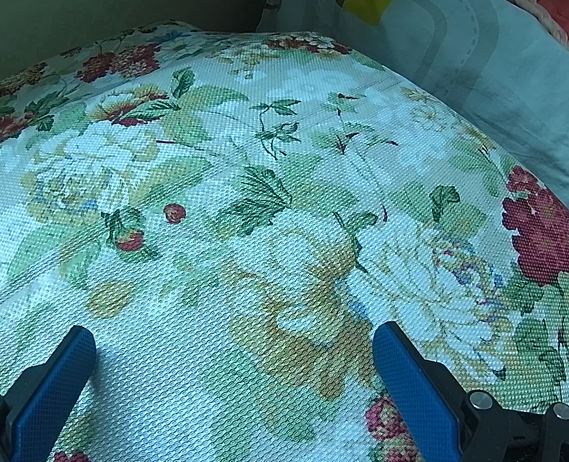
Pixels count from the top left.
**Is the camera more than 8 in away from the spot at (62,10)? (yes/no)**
yes

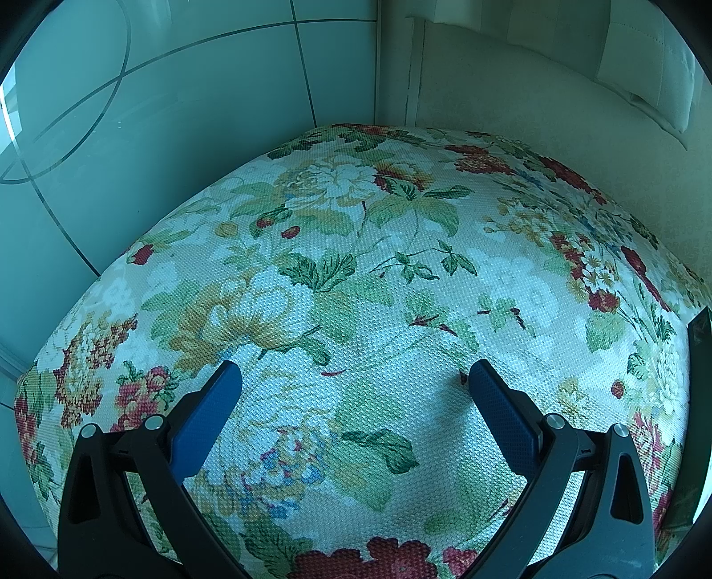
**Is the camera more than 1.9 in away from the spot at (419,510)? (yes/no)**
yes

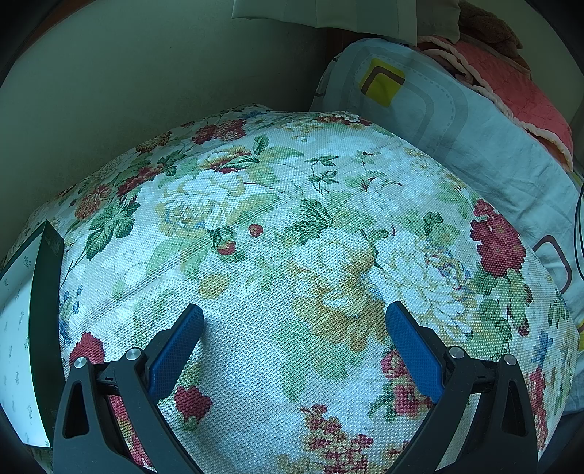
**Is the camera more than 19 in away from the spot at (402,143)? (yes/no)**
no

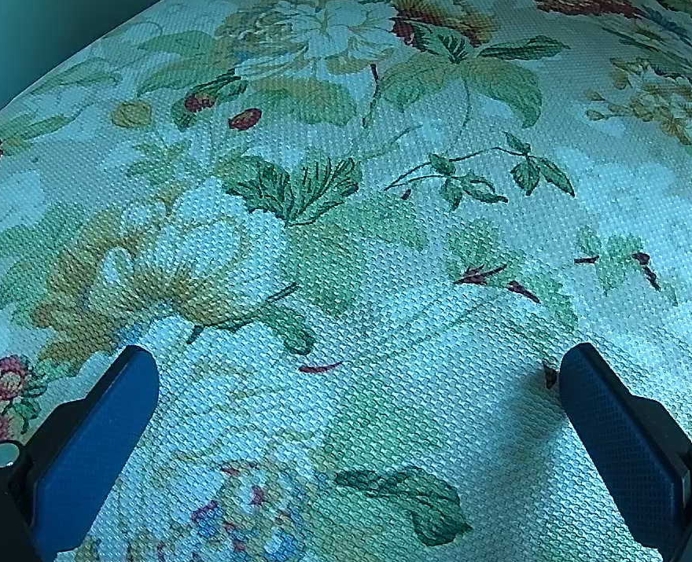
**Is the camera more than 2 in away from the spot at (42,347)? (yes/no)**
yes

